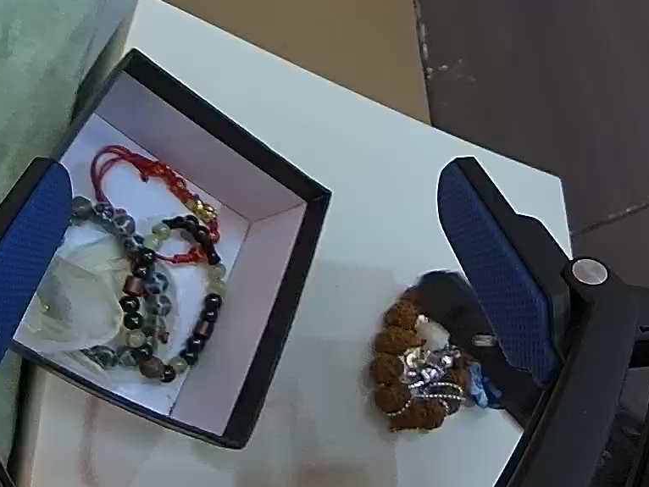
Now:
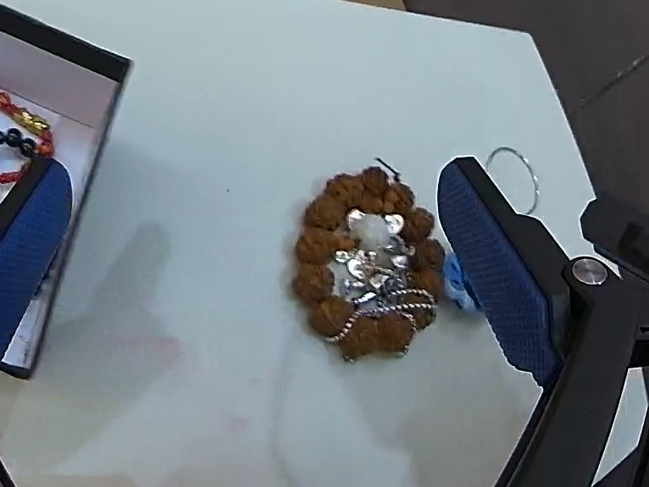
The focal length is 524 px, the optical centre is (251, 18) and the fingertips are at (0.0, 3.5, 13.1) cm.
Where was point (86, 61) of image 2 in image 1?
[279, 174]
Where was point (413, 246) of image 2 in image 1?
[457, 349]
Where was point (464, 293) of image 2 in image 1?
[482, 391]
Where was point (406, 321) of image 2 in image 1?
[442, 407]
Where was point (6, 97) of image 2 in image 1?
[182, 183]
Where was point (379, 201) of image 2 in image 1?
[442, 312]
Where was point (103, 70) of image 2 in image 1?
[297, 189]
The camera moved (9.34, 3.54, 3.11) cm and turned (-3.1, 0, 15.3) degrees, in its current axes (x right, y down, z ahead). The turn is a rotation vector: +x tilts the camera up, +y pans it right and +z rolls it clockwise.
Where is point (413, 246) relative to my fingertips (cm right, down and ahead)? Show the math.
Match in image 1: (457, 349)
Lens distortion: too large to triangulate
Estimated depth ≈ 23.8 cm
Right of the camera ≈ 8.1 cm
Down from the camera ≈ 11.5 cm
Offset = (right, down, depth) - fingertips = (8.1, 11.5, 23.8) - (0.0, 3.5, 13.1) = (8.1, 8.0, 10.7) cm
Is that point where the fingertips would close? no
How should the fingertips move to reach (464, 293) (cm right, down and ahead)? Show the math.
Match in image 1: (482, 391)
Lens distortion: too large to triangulate
Estimated depth ≈ 22.9 cm
Right of the camera ≈ 11.1 cm
Down from the camera ≈ 14.3 cm
Offset = (right, down, depth) - fingertips = (11.1, 14.3, 22.9) - (0.0, 3.5, 13.1) = (11.1, 10.8, 9.8) cm
Is that point where the fingertips would close? no
